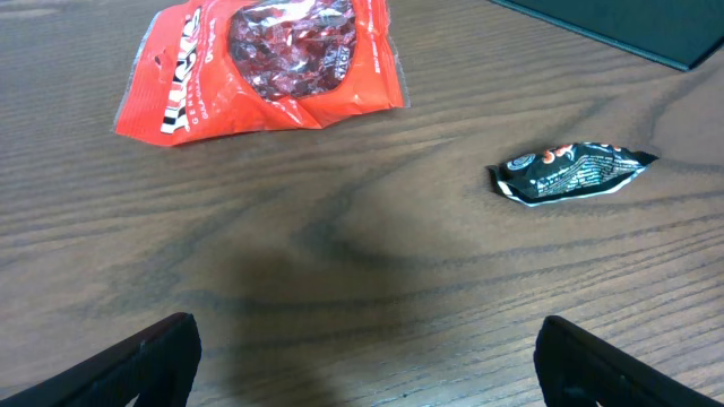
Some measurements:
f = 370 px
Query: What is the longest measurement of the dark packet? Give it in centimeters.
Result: close to 8.4 centimetres
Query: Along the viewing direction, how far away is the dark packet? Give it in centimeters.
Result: 19.5 centimetres, roughly.
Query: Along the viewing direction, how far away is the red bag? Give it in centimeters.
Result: 20.1 centimetres.
